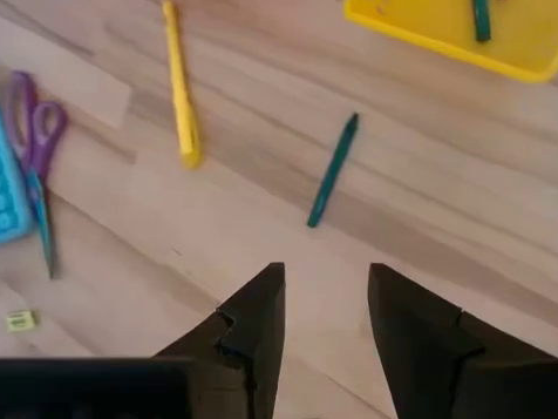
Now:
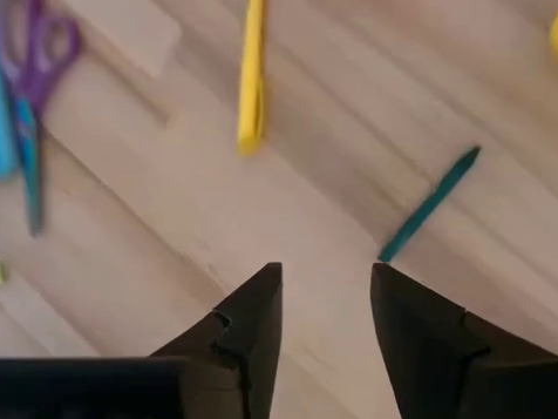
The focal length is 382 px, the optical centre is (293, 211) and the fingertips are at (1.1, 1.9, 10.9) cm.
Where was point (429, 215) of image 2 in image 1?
[336, 177]
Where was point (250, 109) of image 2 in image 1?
[185, 130]
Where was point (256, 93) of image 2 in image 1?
[187, 117]
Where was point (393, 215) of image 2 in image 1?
[309, 185]
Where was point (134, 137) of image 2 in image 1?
[112, 179]
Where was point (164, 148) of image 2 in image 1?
[135, 181]
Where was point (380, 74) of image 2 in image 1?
[270, 79]
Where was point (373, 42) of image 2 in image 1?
[259, 57]
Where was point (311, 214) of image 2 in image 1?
[249, 202]
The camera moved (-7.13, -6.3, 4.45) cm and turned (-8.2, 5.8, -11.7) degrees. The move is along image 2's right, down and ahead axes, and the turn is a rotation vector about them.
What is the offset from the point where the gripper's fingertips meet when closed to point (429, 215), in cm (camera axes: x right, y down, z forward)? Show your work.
In image 1: (336, 177)
Lens distortion: small
With the camera's turn undone = (336, 177) rotated by (8.2, -5.8, 11.7) degrees = (310, 127)
Disparity in x = 310 - 429 = -119 px
Pixels from centre = 310 - 293 = 17 px
Depth = (focal length × move right - pixels from centre × move ahead) / disparity = (382 × (-7.13) - 17 × 4.45) / (-119) = (-2723.66 - 75.65) / (-119) = -2799.31 / (-119) = 23.5 cm
Right of the camera = (x - centre x) × depth / focal length = (429 - 293) × 23.5 / 382 = 8.4 cm
Down from the camera = (y - centre y) × depth / focal length = (215 - 211) × 23.5 / 382 = 0.2 cm
Offset = (right, down, depth) - fingertips = (8.4, 0.2, 23.5) - (1.1, 1.9, 10.9) = (7.3, -1.7, 12.6) cm
Between the fingers? no
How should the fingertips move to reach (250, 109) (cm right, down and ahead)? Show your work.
In image 1: (185, 130)
Lens distortion: small
With the camera's turn undone = (185, 130) rotated by (8.2, -5.8, 11.7) degrees = (162, 41)
Disparity in x = 162 - 250 = -88 px
Pixels from centre = 162 - 293 = -131 px
Depth = (focal length × move right - pixels from centre × move ahead) / disparity = (382 × (-7.13) - (-131) × 4.45) / (-88) = (-2723.66 - (-582.95)) / (-88) = -2140.71 / (-88) = 24.3 cm
Right of the camera = (x - centre x) × depth / focal length = (250 - 293) × 24.3 / 382 = -2.7 cm
Down from the camera = (y - centre y) × depth / focal length = (109 - 211) × 24.3 / 382 = -6.5 cm
Offset = (right, down, depth) - fingertips = (-2.7, -6.5, 24.3) - (1.1, 1.9, 10.9) = (-3.8, -8.4, 13.4) cm
Between the fingers? no
